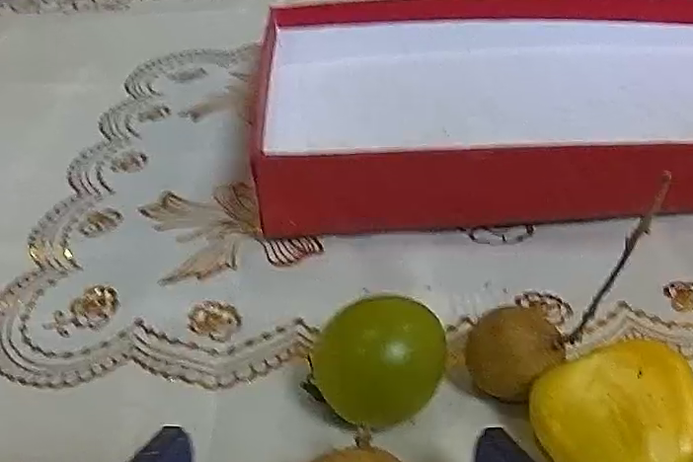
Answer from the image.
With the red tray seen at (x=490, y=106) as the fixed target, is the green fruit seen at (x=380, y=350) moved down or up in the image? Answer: up
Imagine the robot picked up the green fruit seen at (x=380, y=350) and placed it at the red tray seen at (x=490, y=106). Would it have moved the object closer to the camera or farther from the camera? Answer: farther
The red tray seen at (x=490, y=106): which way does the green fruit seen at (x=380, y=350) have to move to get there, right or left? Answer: right
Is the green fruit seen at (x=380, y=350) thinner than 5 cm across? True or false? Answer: true
